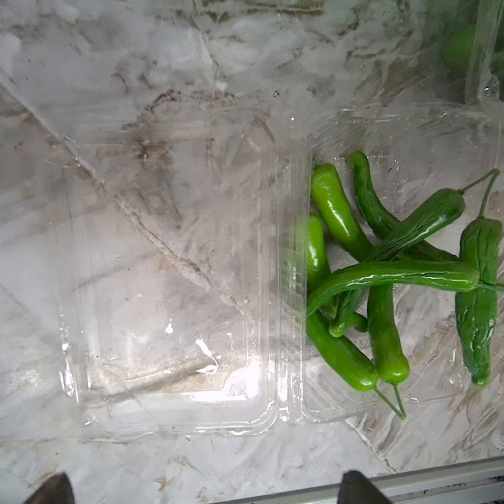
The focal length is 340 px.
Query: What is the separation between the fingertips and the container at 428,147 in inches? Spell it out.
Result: Eleven inches.
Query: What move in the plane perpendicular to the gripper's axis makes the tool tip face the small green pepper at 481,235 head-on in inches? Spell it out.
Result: Six inches right; one inch up.
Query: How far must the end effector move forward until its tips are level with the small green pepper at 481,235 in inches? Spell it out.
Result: Five inches.
